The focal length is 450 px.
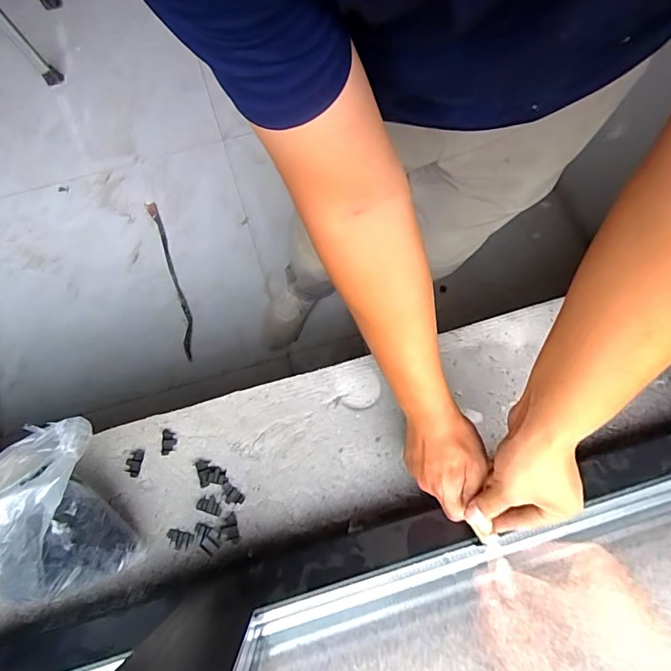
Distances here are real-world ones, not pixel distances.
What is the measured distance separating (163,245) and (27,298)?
1.445 ft

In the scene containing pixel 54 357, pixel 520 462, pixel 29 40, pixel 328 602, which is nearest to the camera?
pixel 520 462

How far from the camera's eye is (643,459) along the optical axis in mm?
575

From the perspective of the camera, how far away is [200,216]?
1.379 metres

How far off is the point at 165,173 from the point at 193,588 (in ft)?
4.272

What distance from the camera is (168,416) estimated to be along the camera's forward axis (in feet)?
1.941

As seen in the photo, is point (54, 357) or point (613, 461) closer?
point (613, 461)

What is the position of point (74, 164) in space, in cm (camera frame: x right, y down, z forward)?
(-90.9, -59.6, 141.0)

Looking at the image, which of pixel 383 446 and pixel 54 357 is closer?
pixel 383 446

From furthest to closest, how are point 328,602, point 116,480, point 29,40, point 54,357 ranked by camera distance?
point 29,40 > point 54,357 > point 116,480 > point 328,602

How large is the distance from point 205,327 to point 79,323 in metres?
0.400

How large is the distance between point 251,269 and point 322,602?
100.1 cm

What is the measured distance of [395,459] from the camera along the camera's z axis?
1.978 feet

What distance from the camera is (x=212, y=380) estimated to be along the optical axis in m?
1.198

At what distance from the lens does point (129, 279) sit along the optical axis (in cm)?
130.4

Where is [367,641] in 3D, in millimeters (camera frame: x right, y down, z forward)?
(29, 336, 539)

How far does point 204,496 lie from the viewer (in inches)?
22.21

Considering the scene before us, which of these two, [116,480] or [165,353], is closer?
[116,480]

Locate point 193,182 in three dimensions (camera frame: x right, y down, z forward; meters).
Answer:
(-0.485, -0.518, 1.424)

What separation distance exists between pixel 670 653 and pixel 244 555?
473 millimetres

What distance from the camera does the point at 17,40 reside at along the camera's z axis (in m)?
1.350

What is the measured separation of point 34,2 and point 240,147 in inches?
43.25

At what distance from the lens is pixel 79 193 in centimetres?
136.3
